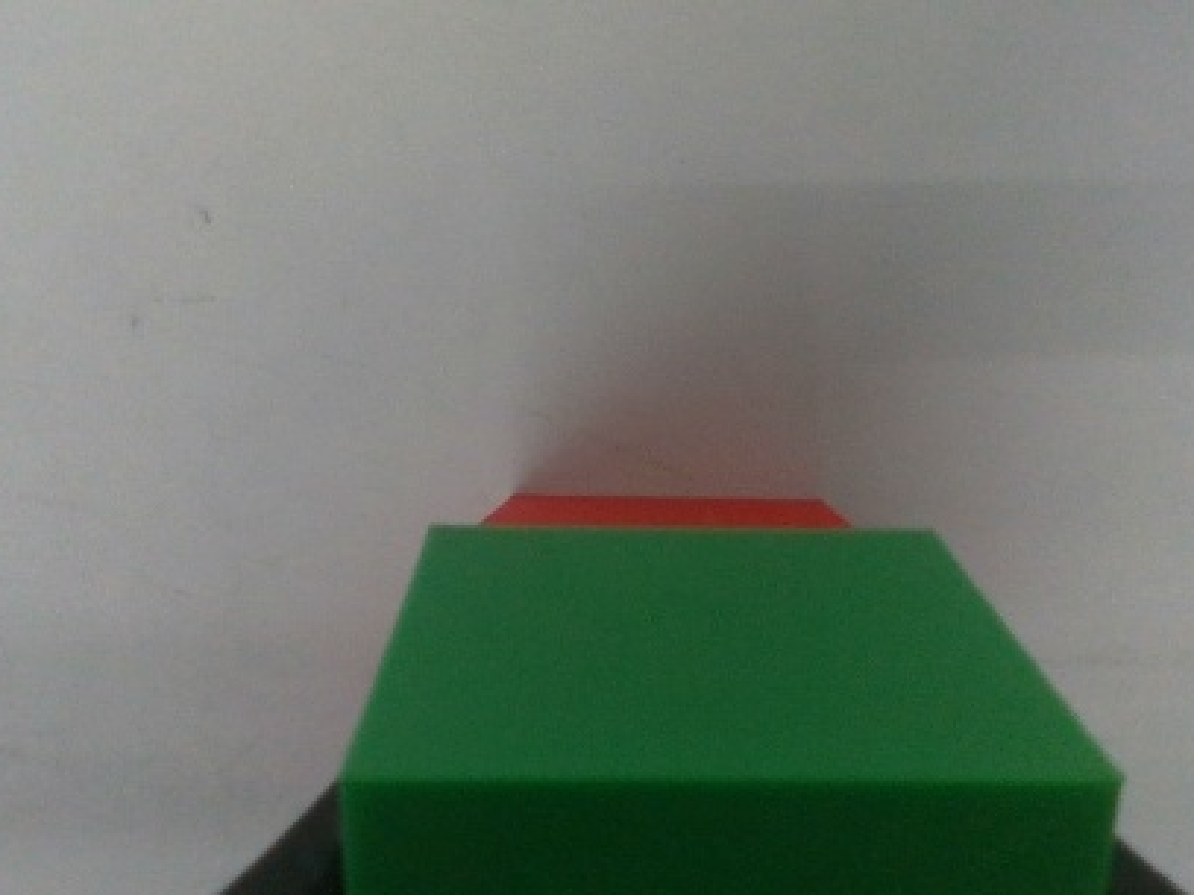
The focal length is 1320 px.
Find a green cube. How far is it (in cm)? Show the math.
Location: (729, 779)
Edges: (341, 790), (1119, 790)
Span in the image = 1119 - 341 = 778 px
Real span: about 5.0 cm
Distance from the camera = focal length * real span / span in the image = 1320 * 5.0 / 778 = 8.5 cm
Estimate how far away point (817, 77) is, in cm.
19.5
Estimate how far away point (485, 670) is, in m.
0.097
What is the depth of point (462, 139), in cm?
19.6
